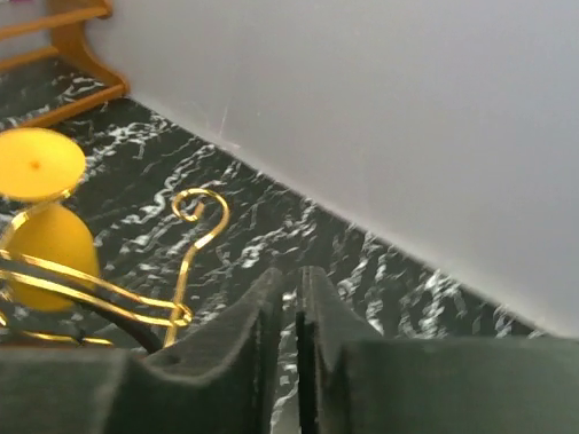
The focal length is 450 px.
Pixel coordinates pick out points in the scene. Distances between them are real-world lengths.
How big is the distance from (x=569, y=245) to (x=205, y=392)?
2.512 ft

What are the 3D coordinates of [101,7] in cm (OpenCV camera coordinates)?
(-31.9, -35.6, 78.4)

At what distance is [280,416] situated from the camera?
21.45 inches

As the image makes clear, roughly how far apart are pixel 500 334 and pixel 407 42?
482mm

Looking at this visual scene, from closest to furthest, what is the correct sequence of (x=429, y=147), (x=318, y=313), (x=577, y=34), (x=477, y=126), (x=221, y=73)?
(x=318, y=313)
(x=577, y=34)
(x=477, y=126)
(x=429, y=147)
(x=221, y=73)

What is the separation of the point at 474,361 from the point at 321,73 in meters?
0.71

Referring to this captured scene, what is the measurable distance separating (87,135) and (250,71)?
0.958ft

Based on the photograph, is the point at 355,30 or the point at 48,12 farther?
the point at 48,12

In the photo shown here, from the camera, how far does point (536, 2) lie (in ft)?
1.72

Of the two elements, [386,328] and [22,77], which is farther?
[22,77]

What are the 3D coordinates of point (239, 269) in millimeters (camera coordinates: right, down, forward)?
(-74, 78, 671)

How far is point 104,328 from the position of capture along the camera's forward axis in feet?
1.85

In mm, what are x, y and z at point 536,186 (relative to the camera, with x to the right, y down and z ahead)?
(364, -46, 645)

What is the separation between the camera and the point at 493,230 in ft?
2.35

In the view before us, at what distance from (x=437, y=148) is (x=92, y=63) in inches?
25.97

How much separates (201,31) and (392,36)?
0.32 meters

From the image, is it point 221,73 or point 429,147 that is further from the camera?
point 221,73

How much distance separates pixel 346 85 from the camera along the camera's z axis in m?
0.69

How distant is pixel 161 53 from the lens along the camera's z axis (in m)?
0.82

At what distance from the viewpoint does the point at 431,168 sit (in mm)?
706

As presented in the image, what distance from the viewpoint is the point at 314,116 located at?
2.453ft

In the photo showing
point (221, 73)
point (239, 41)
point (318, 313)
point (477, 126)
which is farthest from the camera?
point (221, 73)

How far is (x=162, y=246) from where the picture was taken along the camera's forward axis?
66.2cm
